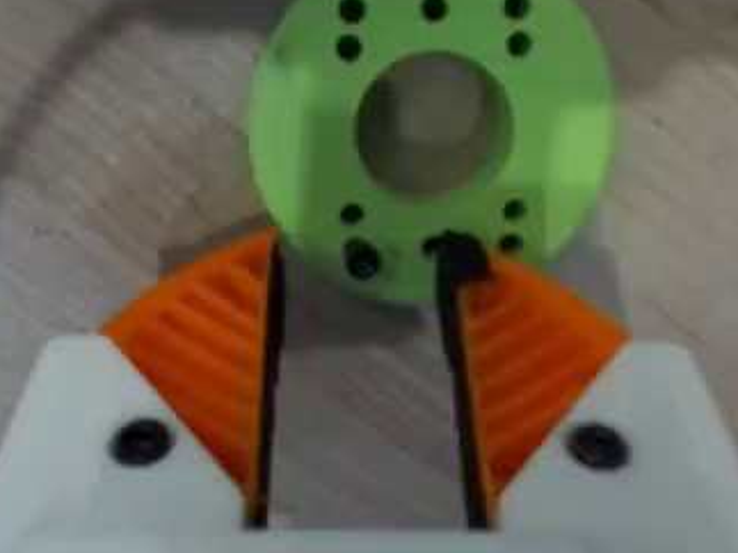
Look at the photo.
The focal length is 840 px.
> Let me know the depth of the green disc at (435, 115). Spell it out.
Twenty-one centimetres
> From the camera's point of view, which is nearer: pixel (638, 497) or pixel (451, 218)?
Pixel (638, 497)
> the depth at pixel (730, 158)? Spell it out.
Twenty-two centimetres
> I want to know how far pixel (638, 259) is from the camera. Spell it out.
Twenty-three centimetres
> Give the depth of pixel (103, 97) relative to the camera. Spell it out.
Twenty-one centimetres
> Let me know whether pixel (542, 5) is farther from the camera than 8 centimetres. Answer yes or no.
Yes
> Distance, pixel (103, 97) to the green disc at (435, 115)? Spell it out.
Eight centimetres
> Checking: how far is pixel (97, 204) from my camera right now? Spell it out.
Twenty-two centimetres
